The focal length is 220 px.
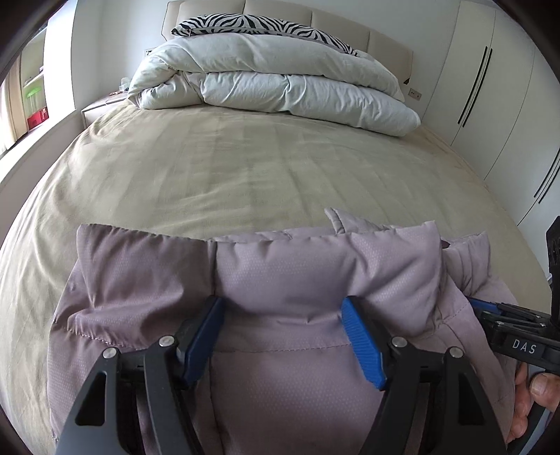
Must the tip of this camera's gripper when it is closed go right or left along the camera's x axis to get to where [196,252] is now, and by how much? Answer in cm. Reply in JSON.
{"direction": "left", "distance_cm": 5.1}

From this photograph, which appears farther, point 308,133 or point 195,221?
point 308,133

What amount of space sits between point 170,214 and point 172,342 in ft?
0.645

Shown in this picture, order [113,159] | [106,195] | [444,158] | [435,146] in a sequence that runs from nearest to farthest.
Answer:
1. [106,195]
2. [113,159]
3. [444,158]
4. [435,146]

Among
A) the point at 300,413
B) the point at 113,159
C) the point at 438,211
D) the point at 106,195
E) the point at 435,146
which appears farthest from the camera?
the point at 435,146

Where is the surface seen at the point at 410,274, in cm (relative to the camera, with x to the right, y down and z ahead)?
(7.9, 2.0, 11.2)

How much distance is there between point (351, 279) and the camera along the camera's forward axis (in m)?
0.121

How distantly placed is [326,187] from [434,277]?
0.792ft

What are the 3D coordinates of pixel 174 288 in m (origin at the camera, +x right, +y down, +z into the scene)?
(-0.058, 0.026, 0.106)

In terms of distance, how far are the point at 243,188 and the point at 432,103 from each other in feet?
7.717

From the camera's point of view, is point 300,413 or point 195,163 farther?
point 195,163

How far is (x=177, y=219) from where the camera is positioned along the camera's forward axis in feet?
0.746

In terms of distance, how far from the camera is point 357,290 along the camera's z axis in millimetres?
120

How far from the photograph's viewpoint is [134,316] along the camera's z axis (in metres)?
0.091

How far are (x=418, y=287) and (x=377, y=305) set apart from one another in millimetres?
29

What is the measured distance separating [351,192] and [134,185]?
33.7 cm

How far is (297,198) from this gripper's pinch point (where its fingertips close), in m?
0.188

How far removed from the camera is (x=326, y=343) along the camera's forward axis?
0.116m

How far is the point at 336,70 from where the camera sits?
18.20 inches

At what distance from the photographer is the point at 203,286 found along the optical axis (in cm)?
11.7

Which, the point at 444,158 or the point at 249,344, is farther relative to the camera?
the point at 444,158

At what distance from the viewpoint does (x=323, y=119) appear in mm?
562

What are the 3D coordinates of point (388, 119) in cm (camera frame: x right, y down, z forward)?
(35.0, -39.6, 54.7)

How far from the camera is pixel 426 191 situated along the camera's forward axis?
40.7cm

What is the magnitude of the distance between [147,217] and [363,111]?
0.638 metres

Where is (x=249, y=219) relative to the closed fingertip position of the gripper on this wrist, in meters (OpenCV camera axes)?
(-0.036, -0.061, 0.117)

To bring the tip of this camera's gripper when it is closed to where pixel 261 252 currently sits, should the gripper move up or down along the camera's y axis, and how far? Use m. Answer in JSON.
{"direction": "up", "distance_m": 0.028}
